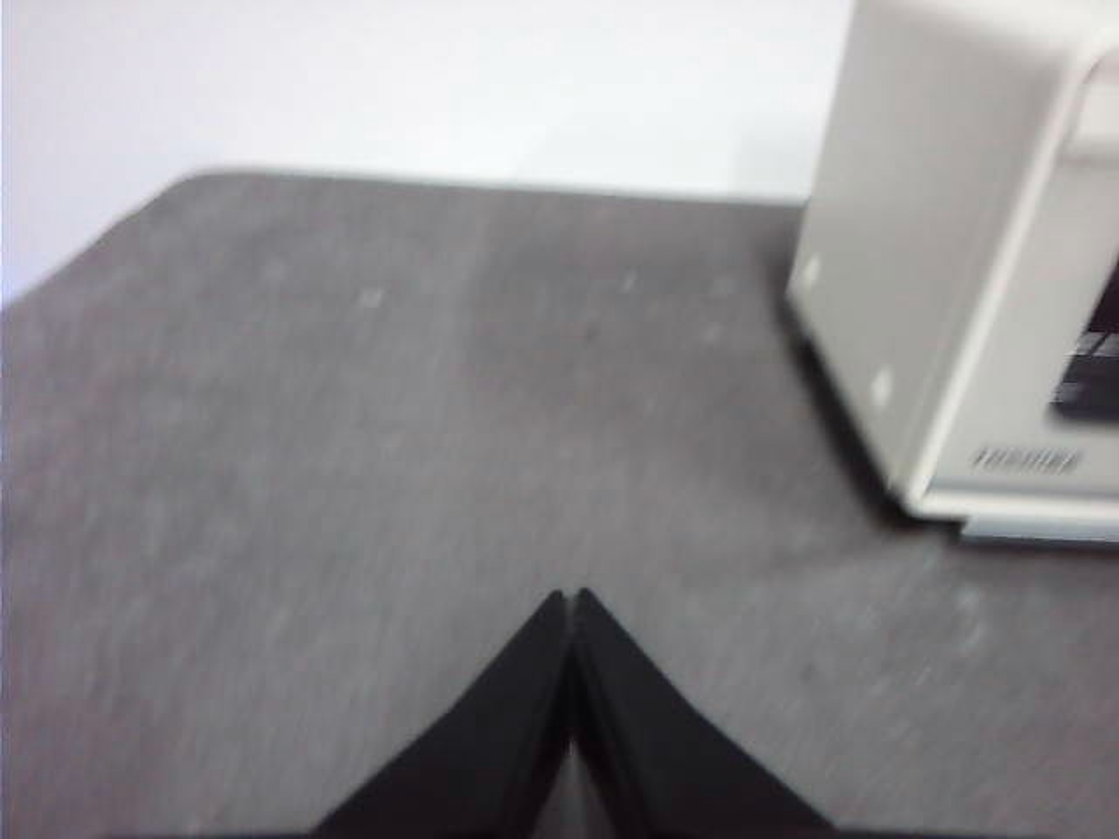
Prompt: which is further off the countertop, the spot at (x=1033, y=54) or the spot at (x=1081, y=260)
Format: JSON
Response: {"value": "spot at (x=1033, y=54)"}

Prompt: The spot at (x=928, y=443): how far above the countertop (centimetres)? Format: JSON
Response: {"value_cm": 5.9}

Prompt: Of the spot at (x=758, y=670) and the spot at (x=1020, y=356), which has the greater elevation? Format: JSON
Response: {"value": "spot at (x=1020, y=356)"}

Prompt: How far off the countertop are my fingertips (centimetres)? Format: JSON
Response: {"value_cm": 13.6}

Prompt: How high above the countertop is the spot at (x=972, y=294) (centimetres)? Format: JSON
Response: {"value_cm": 12.0}

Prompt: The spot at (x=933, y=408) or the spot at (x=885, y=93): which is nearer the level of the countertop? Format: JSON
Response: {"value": "spot at (x=933, y=408)"}

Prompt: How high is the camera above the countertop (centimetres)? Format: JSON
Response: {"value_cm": 22.9}

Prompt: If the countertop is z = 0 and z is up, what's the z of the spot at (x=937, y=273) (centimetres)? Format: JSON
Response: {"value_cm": 11.7}

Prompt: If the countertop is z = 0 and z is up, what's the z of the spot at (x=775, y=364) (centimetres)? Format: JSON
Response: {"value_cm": 0.0}

